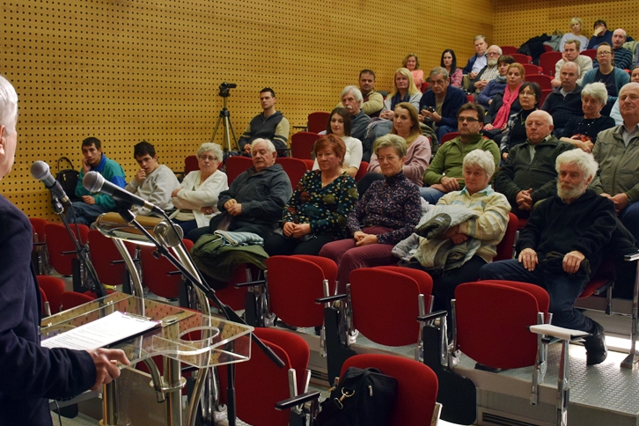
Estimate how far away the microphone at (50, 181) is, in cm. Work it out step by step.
Edge pixels: (34, 161), (62, 205)
True size parallel to the image plane ≈ 13.0 cm
Size in pixels = √((62 − 34)² + (205 − 161)²) = 52 px
Focal length ≈ 720 px
Distance from the camera = focal length × true size / size in pixels = 720 × 13.0 / 52 = 180.0 cm
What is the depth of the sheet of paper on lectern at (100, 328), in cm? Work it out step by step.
Edge pixels: (40, 342), (159, 322)
True size parallel to the image plane ≈ 26.6 cm
Size in pixels = √((159 − 40)² + (342 − 322)²) = 121 px
Distance from the camera = focal length × true size / size in pixels = 720 × 26.6 / 121 = 158.3 cm
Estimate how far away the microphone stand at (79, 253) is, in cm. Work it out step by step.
Edge pixels: (54, 196), (102, 296)
True size parallel to the image plane ≈ 35.3 cm
Size in pixels = √((102 − 54)² + (296 − 196)²) = 111 px
Distance from the camera = focal length × true size / size in pixels = 720 × 35.3 / 111 = 229.0 cm
